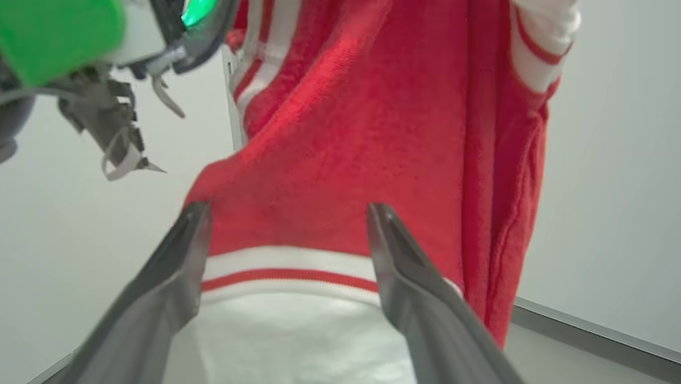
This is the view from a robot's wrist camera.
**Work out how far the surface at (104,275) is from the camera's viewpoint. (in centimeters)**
59.7 cm.

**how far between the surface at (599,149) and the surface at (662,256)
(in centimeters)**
17.7 cm.

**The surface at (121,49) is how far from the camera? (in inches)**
2.4 in.

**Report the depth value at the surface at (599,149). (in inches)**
23.4 in.

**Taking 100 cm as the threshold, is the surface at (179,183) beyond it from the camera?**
No.

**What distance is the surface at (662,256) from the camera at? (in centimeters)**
61.3 cm.

